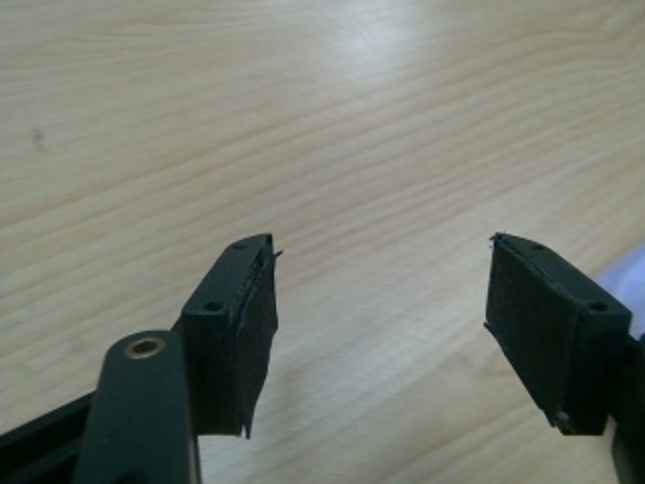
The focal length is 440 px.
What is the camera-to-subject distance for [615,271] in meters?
0.15

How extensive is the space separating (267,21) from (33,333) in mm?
183

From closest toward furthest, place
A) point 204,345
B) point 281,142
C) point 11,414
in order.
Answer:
point 204,345
point 11,414
point 281,142

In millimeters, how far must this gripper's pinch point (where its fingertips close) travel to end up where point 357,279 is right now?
42

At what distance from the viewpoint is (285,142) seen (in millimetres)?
187

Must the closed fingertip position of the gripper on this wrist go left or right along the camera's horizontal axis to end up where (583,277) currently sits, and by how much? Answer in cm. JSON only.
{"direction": "right", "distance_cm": 3.3}

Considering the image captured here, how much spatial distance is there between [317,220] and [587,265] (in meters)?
0.10

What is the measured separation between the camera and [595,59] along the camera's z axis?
22.1 centimetres

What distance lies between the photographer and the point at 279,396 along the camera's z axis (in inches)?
5.26

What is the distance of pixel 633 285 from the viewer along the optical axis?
14.8 cm

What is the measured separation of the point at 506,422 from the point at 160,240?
0.430ft

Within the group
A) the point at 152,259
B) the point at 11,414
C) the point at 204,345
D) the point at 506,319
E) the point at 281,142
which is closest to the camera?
the point at 204,345

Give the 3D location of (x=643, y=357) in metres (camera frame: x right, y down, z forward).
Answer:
(0.048, 0.017, 0.063)

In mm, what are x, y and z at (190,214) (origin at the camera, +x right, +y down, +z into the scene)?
(-50, -10, 167)

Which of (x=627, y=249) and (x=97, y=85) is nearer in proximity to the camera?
(x=627, y=249)

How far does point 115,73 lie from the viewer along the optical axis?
207 millimetres

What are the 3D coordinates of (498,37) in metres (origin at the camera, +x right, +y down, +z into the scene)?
(0.094, -0.109, 0.229)

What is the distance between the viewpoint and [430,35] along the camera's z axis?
0.749ft

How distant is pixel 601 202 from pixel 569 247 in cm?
2.9

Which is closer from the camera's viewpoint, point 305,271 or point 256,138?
point 305,271

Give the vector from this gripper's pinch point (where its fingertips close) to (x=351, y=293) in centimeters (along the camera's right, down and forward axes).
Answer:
(-0.4, 1.1, 3.9)

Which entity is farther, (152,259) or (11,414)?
(152,259)

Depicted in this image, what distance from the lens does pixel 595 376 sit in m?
0.07

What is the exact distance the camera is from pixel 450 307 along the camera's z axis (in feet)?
0.49

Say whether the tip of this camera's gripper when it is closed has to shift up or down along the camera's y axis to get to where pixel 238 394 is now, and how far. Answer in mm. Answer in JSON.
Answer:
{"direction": "down", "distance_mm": 19}

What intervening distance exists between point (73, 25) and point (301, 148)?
0.474 feet
